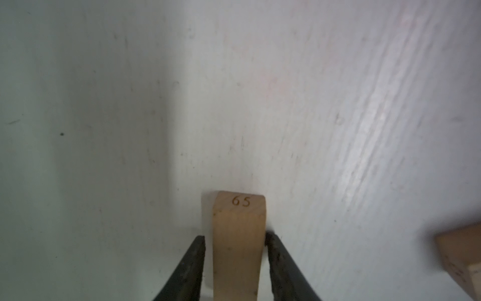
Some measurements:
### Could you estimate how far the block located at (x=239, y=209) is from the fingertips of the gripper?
3 cm

